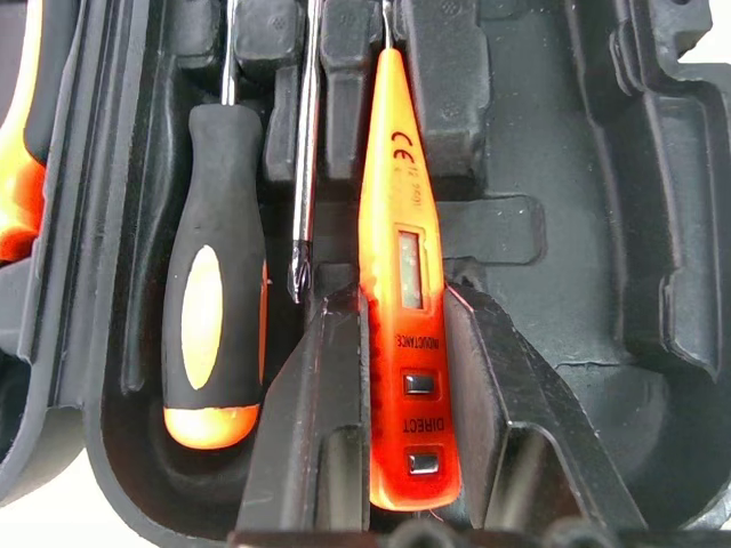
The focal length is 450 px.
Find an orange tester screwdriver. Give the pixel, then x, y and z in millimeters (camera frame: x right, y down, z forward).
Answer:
(409, 308), at (9, 7, 91)

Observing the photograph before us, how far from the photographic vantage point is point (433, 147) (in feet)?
0.365

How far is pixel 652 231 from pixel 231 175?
0.104m

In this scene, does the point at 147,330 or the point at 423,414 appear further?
the point at 147,330

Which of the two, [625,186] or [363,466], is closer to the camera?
[363,466]

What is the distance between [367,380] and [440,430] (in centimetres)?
2.6

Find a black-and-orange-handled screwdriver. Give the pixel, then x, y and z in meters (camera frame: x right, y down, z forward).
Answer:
(214, 332), at (-0.034, 0.013, 0.103)

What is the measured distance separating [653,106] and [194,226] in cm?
11.4

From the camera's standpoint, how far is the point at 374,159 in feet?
0.341

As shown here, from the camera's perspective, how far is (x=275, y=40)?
11.7 cm

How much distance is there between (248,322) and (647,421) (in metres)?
0.102

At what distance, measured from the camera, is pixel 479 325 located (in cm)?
7.8

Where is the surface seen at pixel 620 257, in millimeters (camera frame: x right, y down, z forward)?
(68, -5, 119)

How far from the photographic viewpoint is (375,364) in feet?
0.283

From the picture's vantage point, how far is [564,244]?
0.120 meters

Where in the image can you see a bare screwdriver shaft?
(302, 171)

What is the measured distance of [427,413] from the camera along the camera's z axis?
8.5cm

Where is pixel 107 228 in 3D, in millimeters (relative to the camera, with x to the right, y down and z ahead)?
(-60, -11, 106)

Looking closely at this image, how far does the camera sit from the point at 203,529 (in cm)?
9.4

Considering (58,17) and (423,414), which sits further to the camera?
(58,17)
